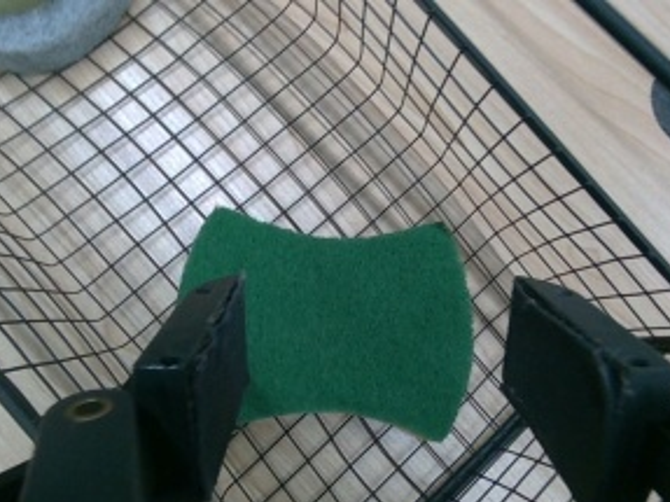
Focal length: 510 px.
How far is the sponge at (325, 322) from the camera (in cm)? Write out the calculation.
True size ~ 5.8 cm
Endpoints: (319, 412), (332, 240)
Apparent size = sqrt((332 - 319)**2 + (412 - 240)**2) = 172 px
Distance = focal length * true size / apparent size = 510 * 5.8 / 172 = 17.2 cm
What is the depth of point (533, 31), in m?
0.233
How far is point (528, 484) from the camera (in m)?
0.196
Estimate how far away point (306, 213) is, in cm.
20.4
